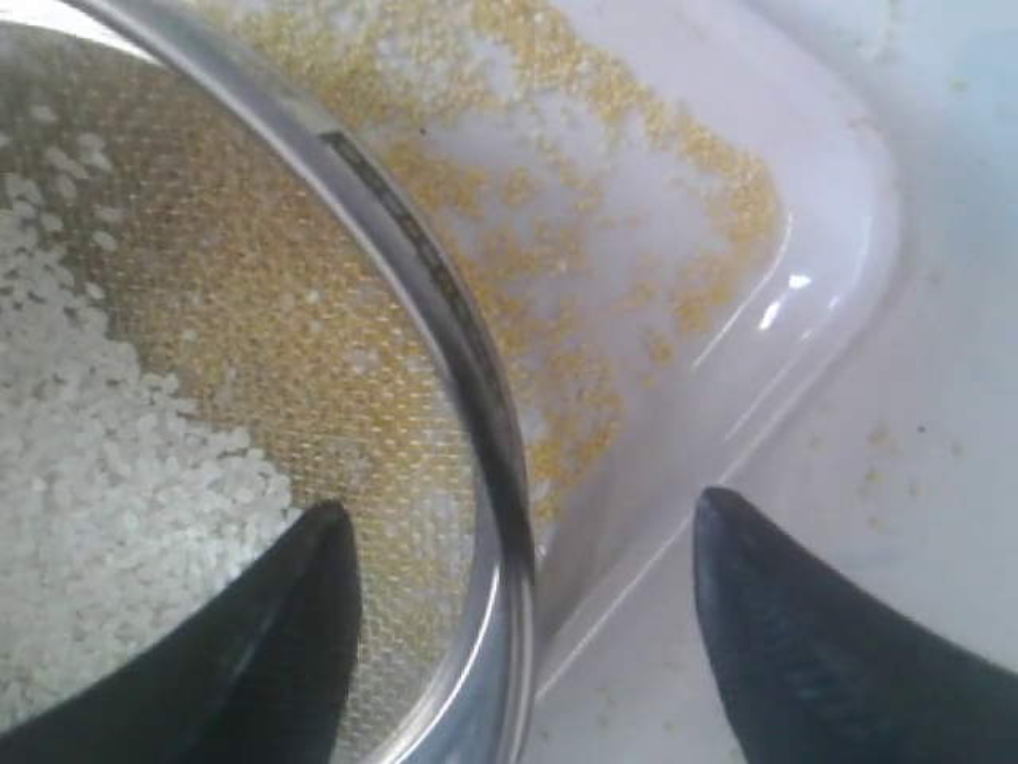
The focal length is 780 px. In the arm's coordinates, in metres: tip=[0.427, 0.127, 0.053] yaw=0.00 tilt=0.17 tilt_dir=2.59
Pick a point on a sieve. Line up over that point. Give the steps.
Sieve: at (271, 271)
Where the gripper would land: (541, 459)
Offset right in the picture ≈ -0.054 m
Offset up in the picture ≈ 0.037 m
Picture right, in the arm's axes = (cos(yaw), sin(yaw)) = (cos(0.00), sin(0.00)) = (1.000, 0.000)
Picture up, in the arm's axes = (-sin(yaw), cos(yaw)) = (0.000, 1.000)
Move = offset right × picture right + offset up × picture up = -0.054 × (1.000, 0.000) + 0.037 × (0.000, 1.000) = (-0.054, 0.037) m
New position = tip + move = (0.427, 0.127) + (-0.054, 0.037) = (0.373, 0.164) m
Length of the move = √((-0.054)² + 0.037²) = 0.065 m
Lined up before the move (within 0.02 m)? 0.065 ≥ 0.02, so no
